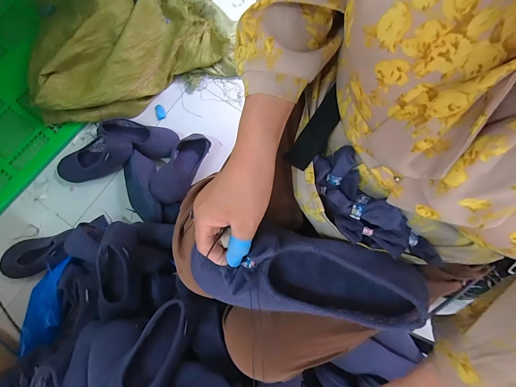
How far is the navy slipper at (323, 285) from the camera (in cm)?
29.4
